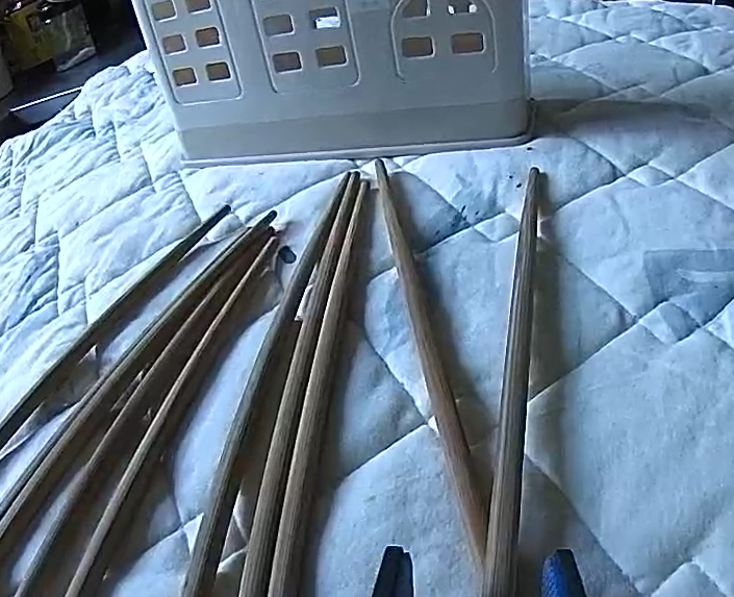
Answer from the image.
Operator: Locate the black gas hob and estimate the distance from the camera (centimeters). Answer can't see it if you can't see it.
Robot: can't see it
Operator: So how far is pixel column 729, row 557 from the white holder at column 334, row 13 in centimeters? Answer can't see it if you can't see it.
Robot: ~25.7 cm
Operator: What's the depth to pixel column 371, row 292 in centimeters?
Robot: Its depth is about 22.7 cm.
